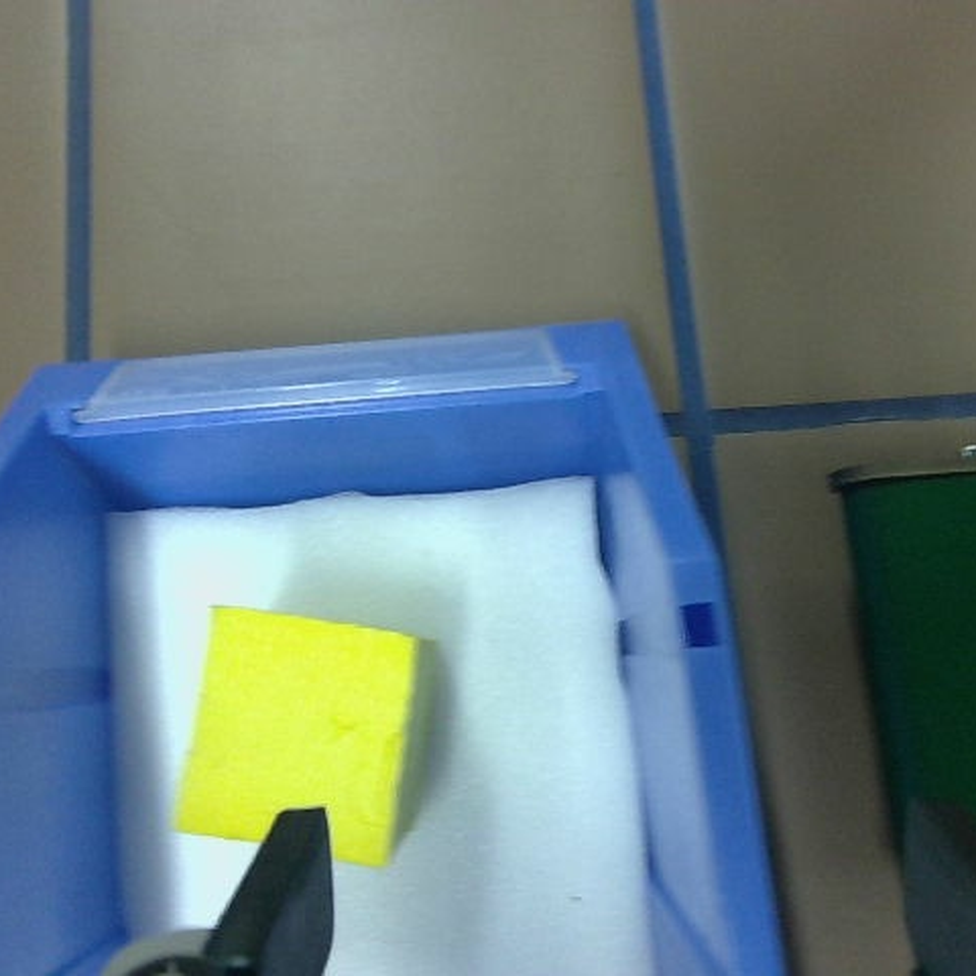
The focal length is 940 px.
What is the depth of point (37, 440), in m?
0.29
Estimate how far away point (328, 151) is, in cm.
38.4
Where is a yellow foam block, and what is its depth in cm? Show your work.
Pixel: (310, 702)
Endpoints: (198, 715), (406, 753)
Size in pixels = √((406 − 198)² + (753 − 715)²) = 211 px
True size ≈ 5.8 cm
Distance from the camera = focal length × true size ÷ size in pixels = 940 × 5.8 ÷ 211 = 25.8 cm
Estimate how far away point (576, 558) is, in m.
0.32
